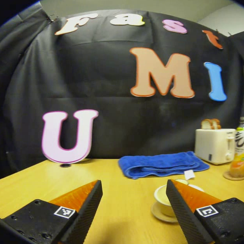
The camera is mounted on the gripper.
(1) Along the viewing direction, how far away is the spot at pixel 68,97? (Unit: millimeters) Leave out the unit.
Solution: 613
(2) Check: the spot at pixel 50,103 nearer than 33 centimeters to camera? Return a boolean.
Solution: false
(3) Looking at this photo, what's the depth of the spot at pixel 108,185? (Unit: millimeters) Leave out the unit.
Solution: 316
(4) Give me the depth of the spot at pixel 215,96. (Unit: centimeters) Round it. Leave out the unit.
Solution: 60
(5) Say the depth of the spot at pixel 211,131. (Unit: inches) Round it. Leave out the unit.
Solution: 17
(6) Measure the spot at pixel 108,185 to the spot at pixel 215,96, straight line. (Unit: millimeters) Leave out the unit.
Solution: 794
